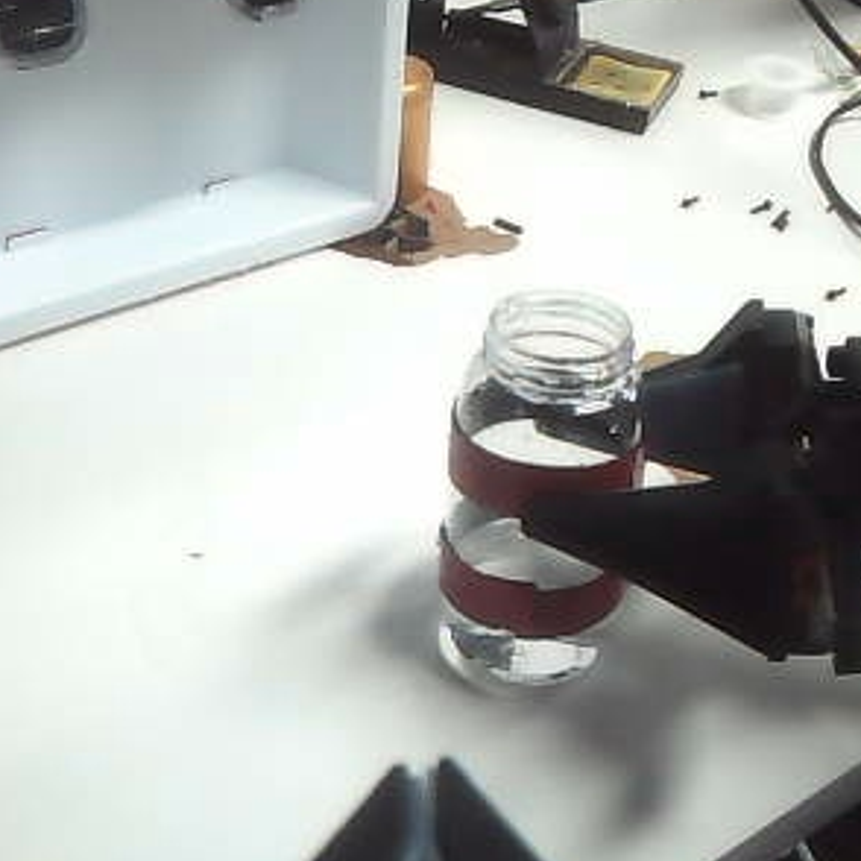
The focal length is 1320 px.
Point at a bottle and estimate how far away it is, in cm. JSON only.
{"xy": [546, 420], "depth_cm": 39.5}
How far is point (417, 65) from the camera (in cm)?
69.2
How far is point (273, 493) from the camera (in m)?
0.533
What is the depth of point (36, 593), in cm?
48.8
